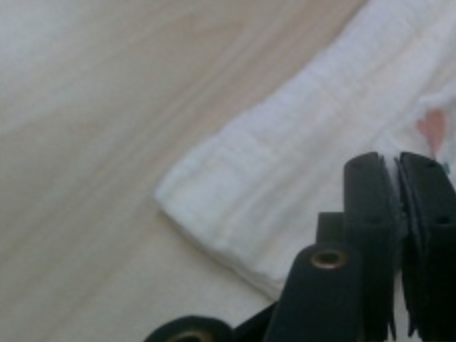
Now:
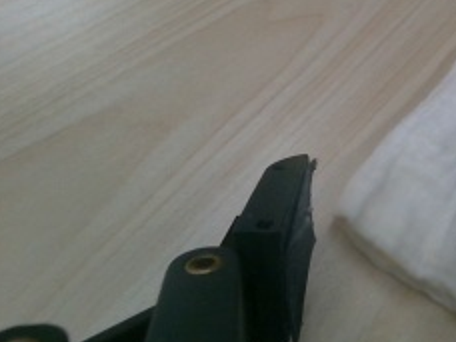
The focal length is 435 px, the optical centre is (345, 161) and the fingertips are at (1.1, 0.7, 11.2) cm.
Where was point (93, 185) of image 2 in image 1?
[35, 177]
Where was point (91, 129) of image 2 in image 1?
[33, 131]
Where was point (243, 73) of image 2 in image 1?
[170, 76]
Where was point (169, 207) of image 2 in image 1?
[101, 190]
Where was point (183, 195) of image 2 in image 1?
[114, 179]
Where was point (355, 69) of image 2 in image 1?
[270, 66]
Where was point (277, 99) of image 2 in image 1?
[200, 95]
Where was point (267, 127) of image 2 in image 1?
[190, 119]
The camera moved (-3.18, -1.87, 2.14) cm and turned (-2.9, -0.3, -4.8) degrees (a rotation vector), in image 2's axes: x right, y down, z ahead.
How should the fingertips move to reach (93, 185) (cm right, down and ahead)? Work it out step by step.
In image 1: (35, 177)
Lens distortion: small
Without the rotation = (35, 177) rotated by (2.9, 0.3, 4.8) degrees = (39, 129)
Shift in y = 129 - 185 = -56 px
Pixels from centre = 129 - 161 = -32 px
Depth = (focal length * move down - pixels from centre * move ahead) / shift = (435 * (-1.87) - (-32) * 2.14) / (-56) = (-813.45 - (-68.48)) / (-56) = -744.97 / (-56) = 13.3 cm
Right of the camera = (x - centre x) * depth / focal length = (93 - 345) * 13.3 / 435 = -7.7 cm
Down from the camera = (y - centre y) * depth / focal length = (185 - 161) * 13.3 / 435 = 0.7 cm
From the fingertips = (right, down, depth) - fingertips = (-7.7, 0.7, 13.3) - (1.1, 0.7, 11.2) = (-8.8, 0.0, 2.1) cm
Is that point where the fingertips would close? no
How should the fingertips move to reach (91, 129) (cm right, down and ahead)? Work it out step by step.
In image 1: (33, 131)
Lens distortion: small
Without the rotation = (33, 131) rotated by (2.9, 0.3, 4.8) degrees = (39, 83)
Shift in x = 39 - 91 = -52 px
Pixels from centre = 39 - 345 = -306 px
Depth = (focal length * move right - pixels from centre * move ahead) / shift = (435 * (-3.18) - (-306) * 2.14) / (-52) = (-1383.3 - (-654.84)) / (-52) = -728.46 / (-52) = 14.0 cm
Right of the camera = (x - centre x) * depth / focal length = (91 - 345) * 14.0 / 435 = -8.2 cm
Down from the camera = (y - centre y) * depth / focal length = (129 - 161) * 14.0 / 435 = -1.0 cm
From the fingertips = (right, down, depth) - fingertips = (-8.2, -1.0, 14.0) - (1.1, 0.7, 11.2) = (-9.3, -1.7, 2.8) cm
Is that point where the fingertips would close? no
